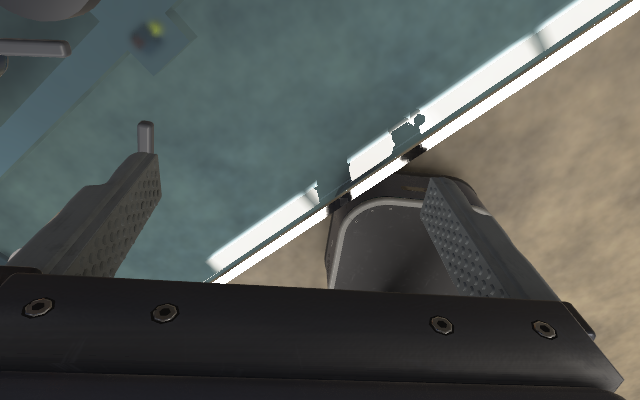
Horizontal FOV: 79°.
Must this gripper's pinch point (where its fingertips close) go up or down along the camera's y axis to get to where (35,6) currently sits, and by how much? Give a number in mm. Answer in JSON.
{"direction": "up", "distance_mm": 154}

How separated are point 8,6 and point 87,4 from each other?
62 millimetres

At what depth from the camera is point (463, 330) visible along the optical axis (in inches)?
2.86

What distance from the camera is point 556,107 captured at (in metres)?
1.19

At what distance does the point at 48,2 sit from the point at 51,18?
0.01 m

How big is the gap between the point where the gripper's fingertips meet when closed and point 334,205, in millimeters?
299

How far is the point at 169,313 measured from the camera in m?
0.07

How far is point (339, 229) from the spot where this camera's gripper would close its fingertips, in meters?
0.94

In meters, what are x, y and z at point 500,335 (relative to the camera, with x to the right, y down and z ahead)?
(0.034, 0.025, 0.073)

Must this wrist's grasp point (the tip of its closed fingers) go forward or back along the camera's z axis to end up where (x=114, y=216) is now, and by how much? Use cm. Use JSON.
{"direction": "back", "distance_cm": 4.7}

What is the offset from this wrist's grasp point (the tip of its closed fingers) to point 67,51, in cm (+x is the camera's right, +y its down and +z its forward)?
(-21.8, -12.8, 18.6)

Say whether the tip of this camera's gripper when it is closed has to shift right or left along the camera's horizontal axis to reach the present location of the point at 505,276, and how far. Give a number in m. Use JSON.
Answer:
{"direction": "right", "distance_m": 0.062}

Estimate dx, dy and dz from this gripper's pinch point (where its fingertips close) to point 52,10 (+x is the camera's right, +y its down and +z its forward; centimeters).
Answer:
(-21.3, -15.2, 16.0)

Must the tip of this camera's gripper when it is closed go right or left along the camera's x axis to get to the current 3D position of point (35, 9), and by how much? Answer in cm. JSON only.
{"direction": "left", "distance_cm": 22.6}

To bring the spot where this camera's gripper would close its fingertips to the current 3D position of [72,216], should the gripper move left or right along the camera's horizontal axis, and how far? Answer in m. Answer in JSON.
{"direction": "left", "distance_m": 0.060}

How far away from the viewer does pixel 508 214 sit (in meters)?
1.39

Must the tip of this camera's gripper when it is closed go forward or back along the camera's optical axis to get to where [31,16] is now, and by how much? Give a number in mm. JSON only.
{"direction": "forward", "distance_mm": 163}

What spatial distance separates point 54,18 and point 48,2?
0.042 ft

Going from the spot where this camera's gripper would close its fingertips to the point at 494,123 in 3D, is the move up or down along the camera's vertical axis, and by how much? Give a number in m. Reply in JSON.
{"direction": "up", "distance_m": 0.234}

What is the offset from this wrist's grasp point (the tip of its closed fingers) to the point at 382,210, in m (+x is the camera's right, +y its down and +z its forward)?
(0.181, 0.035, 0.901)
